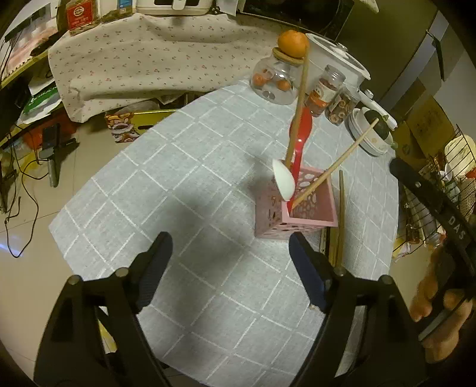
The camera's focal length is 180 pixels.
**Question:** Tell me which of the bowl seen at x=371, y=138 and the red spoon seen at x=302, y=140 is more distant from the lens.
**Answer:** The bowl.

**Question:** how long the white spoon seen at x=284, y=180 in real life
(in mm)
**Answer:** 38 mm.

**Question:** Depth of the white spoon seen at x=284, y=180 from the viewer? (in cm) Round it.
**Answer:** 16 cm.

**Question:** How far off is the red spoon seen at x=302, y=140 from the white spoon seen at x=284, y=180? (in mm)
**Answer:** 59 mm.

